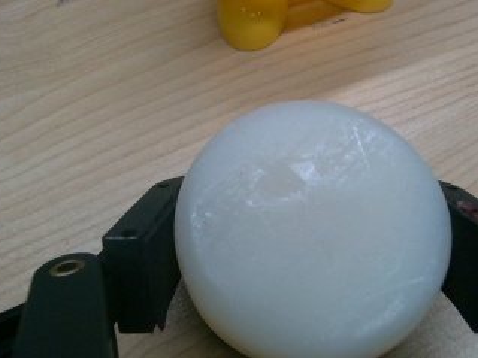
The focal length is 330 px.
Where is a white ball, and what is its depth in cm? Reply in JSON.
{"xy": [312, 224], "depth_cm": 6.5}
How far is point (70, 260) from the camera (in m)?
0.065
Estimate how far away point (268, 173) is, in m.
0.068
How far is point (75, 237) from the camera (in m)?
0.108
